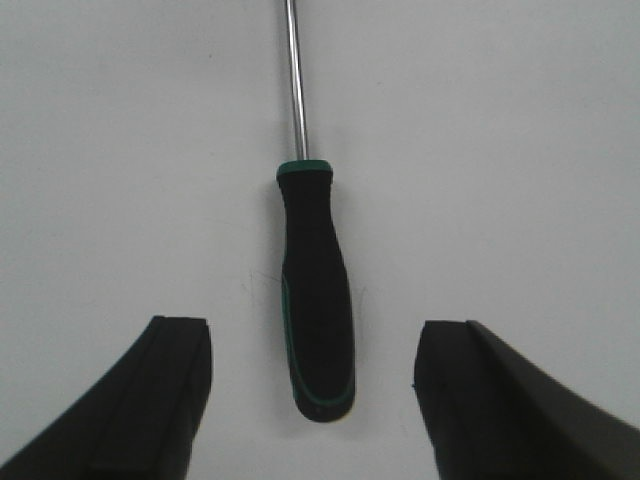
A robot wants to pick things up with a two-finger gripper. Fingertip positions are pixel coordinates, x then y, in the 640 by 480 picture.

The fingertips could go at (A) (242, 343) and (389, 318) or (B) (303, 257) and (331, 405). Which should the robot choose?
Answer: A

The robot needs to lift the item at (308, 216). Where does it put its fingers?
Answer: [[254, 289], [369, 276]]

